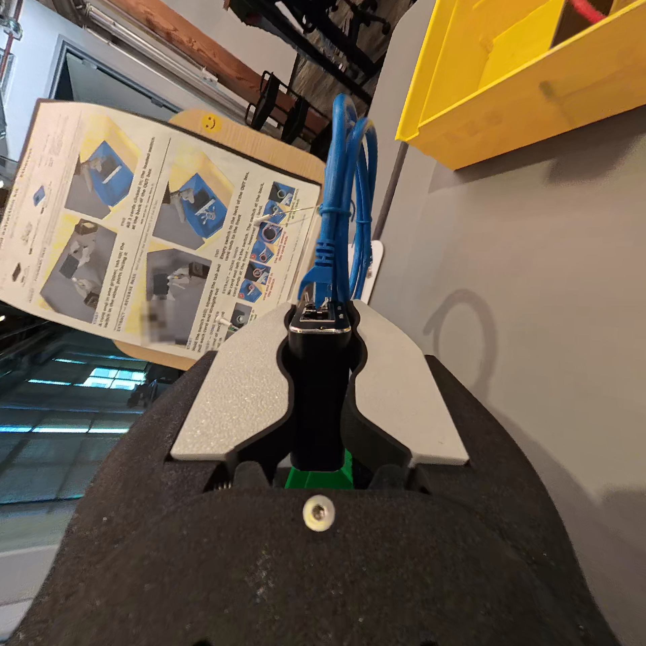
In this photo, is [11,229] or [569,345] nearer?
[569,345]

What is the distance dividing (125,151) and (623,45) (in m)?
0.487

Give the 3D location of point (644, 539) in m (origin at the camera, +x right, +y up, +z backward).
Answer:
(0.210, -0.141, -0.177)

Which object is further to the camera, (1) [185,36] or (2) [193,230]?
(1) [185,36]

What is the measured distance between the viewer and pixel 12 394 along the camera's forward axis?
4.617 metres

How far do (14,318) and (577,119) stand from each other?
6533 millimetres

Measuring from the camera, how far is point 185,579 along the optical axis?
0.136 ft

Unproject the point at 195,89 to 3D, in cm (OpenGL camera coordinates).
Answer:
(-174.8, 319.9, -371.0)

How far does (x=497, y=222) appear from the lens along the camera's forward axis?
0.309m

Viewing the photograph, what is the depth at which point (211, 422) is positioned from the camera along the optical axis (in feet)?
0.228

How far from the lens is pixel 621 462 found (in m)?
0.192

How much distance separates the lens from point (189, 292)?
1.207 feet

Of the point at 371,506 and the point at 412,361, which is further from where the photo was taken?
the point at 412,361

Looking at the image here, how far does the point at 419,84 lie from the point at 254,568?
46.2 centimetres

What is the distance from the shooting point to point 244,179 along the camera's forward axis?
0.369 meters

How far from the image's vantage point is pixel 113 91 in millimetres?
3137

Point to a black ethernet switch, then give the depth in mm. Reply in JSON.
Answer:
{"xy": [319, 384], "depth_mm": 97}

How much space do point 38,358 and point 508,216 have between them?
7.105 metres
